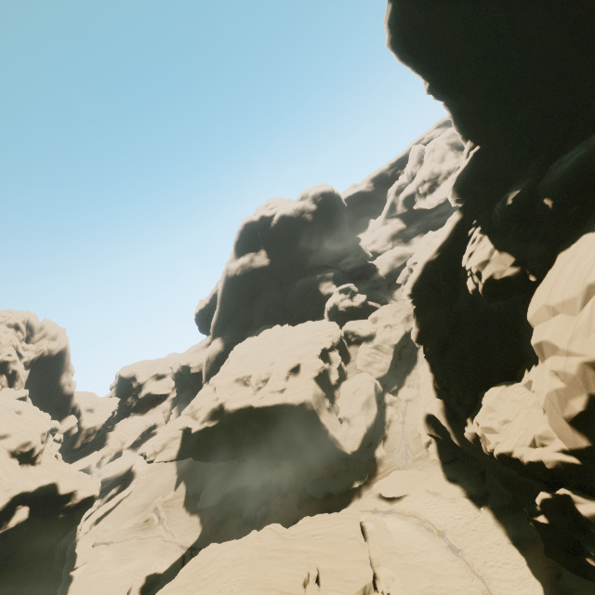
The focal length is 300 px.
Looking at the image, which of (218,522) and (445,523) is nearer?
(445,523)

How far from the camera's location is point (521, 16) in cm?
1495

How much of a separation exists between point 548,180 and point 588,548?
52.9 feet

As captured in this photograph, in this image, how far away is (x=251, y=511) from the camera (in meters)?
43.4

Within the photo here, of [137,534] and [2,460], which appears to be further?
[137,534]

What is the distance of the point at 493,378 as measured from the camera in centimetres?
2111

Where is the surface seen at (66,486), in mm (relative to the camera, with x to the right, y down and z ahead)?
(-28102, 23013, 36188)

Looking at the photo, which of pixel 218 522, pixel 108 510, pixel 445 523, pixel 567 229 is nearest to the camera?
pixel 567 229

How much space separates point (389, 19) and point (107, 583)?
238 ft

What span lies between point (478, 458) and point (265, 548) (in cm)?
1845

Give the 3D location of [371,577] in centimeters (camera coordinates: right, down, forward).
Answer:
(492, 1867, 1981)

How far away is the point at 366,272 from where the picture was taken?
7269 cm

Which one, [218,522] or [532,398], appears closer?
[532,398]

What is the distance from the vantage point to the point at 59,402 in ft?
240

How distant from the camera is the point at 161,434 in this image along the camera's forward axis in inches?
1938

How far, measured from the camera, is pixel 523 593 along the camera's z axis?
1814 cm

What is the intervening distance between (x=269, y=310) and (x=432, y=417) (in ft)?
156

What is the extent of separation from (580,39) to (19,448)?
67704 mm

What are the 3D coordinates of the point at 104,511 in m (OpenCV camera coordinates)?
(-39.57, 43.96, 61.03)

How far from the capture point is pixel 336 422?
3800 centimetres

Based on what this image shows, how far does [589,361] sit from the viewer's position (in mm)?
11078

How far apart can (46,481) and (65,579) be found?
27.0 m

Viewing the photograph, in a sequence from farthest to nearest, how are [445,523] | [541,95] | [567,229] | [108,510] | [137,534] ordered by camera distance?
[108,510] > [137,534] > [445,523] > [541,95] > [567,229]
